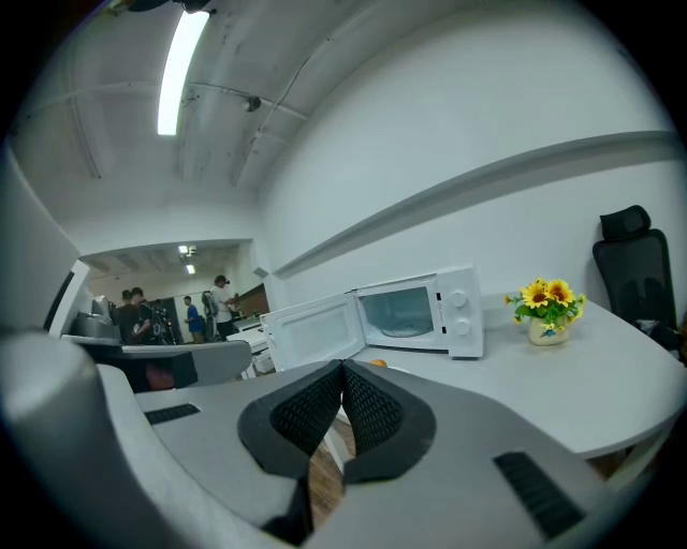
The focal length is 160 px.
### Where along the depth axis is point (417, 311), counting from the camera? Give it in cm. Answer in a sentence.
The estimated depth of point (417, 311) from the camera is 74 centimeters.

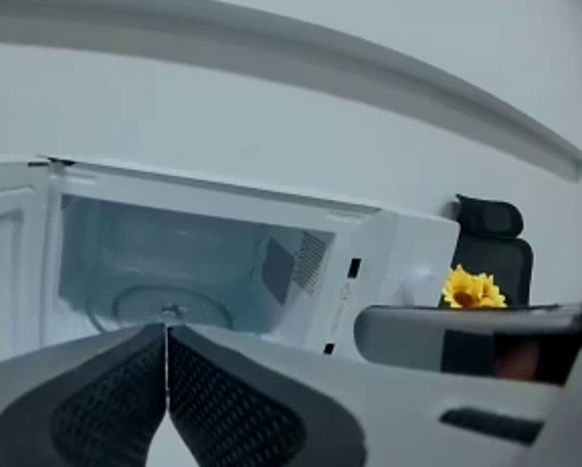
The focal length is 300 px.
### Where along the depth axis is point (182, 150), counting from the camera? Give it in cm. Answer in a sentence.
The estimated depth of point (182, 150) from the camera is 92 centimeters.

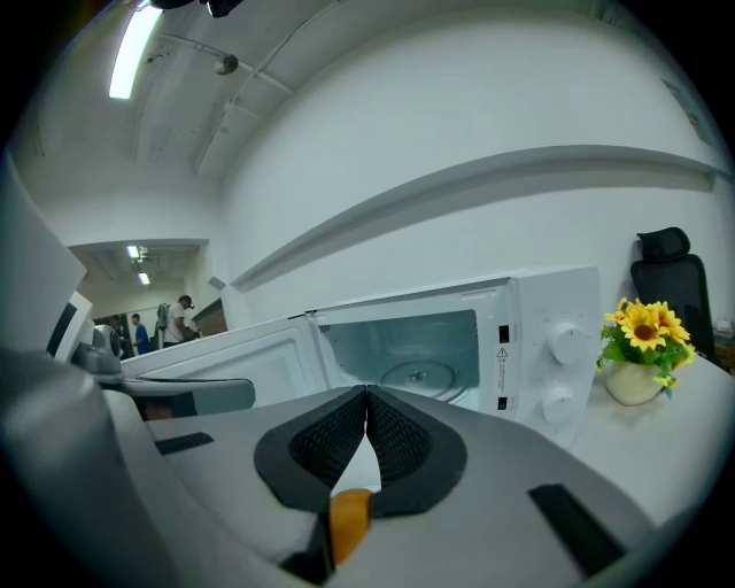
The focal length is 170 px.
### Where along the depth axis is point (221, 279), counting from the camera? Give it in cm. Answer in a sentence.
The estimated depth of point (221, 279) from the camera is 182 centimeters.

